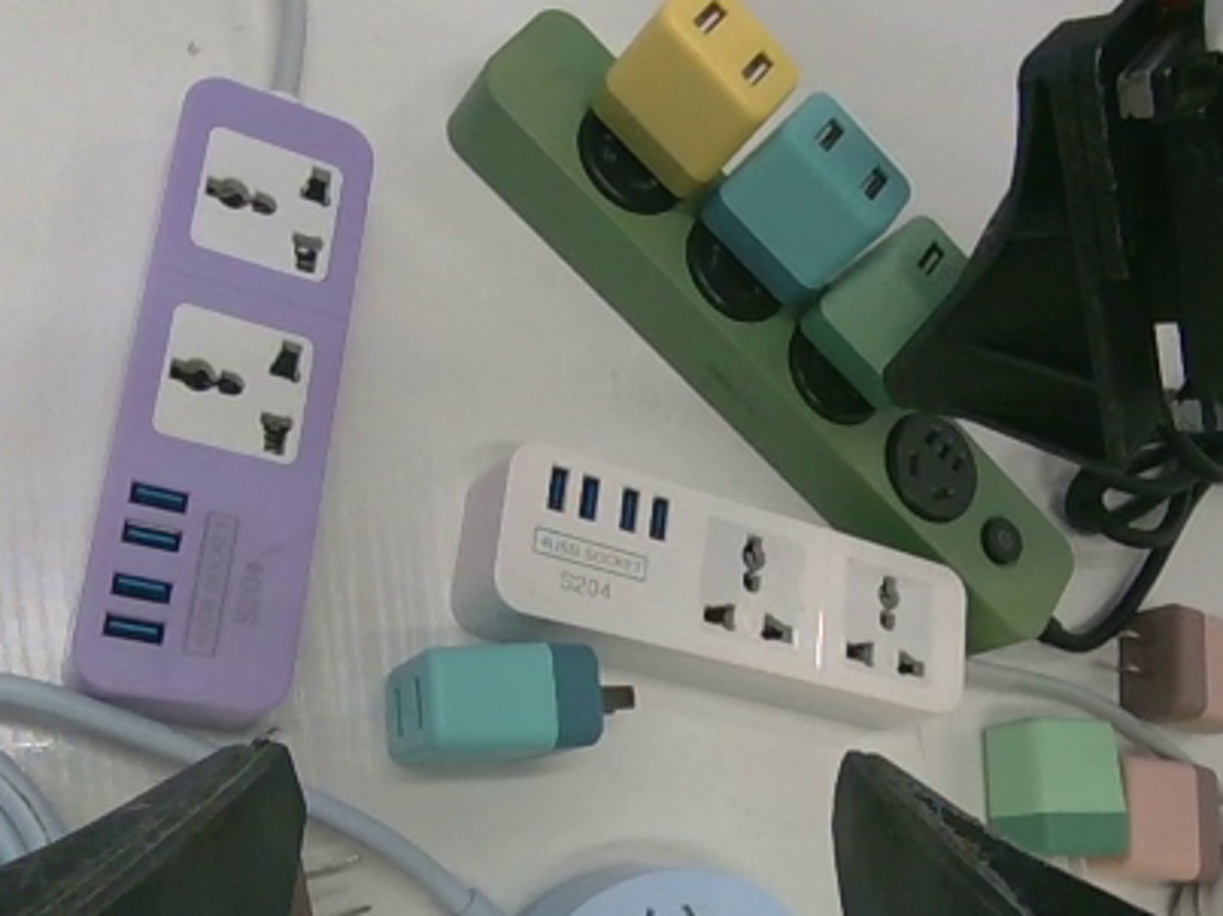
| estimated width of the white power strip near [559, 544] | 0.052 meters. |
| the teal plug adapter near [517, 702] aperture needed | 0.027 meters. |
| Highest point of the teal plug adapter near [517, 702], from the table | 0.040 meters. |
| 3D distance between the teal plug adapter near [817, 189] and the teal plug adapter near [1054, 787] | 0.202 meters. |
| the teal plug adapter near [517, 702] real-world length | 0.064 meters. |
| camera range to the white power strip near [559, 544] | 0.314 meters. |
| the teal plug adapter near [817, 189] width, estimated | 0.048 meters. |
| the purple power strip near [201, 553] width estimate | 0.046 meters. |
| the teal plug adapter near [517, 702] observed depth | 0.289 meters. |
